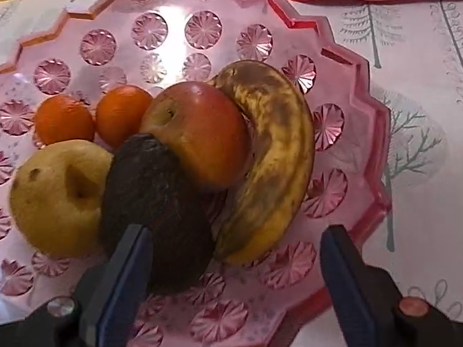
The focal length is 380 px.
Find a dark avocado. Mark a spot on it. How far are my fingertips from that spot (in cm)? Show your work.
Where the fingertips would meet: pixel (238, 238), depth ≈ 12.9 cm
Dark avocado: pixel (149, 189), depth ≈ 17.1 cm
Forward = object depth - fingertip depth = 17.1 - 12.9 = 4.2 cm
Right of the fingertips ≈ -4.1 cm
Down from the fingertips ≈ -1.1 cm
Straight-line distance = √(forward² + right² + down²) = √(4.2² + (-4.1)² + (-1.1)²) = 6.0 cm
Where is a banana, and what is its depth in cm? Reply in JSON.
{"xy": [266, 203], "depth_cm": 18.2}
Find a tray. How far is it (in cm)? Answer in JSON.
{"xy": [163, 35], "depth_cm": 28.5}
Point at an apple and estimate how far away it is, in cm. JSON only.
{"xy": [190, 116], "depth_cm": 20.8}
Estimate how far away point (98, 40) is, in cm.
28.0
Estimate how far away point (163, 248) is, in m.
0.167
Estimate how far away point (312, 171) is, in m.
0.197
